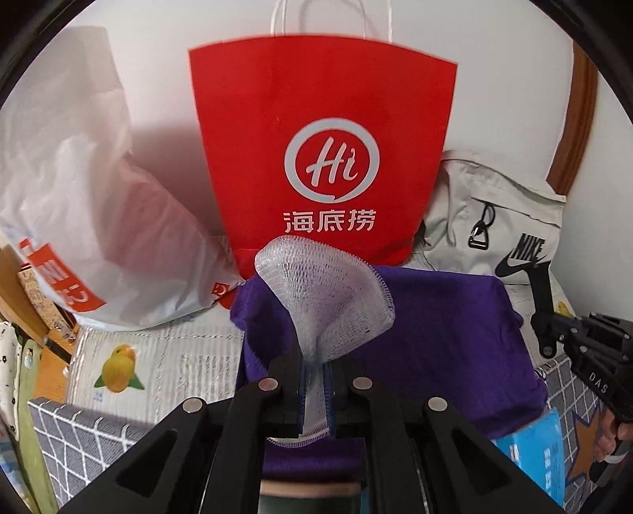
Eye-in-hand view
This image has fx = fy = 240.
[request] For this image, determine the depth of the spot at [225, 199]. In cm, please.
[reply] 22.0
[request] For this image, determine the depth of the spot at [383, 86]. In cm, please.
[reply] 14.6
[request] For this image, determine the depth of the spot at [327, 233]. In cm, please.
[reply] 26.0
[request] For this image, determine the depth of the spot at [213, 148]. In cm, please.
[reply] 17.8
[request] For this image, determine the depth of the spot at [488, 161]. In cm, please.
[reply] 22.7
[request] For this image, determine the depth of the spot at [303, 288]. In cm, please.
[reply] 9.1
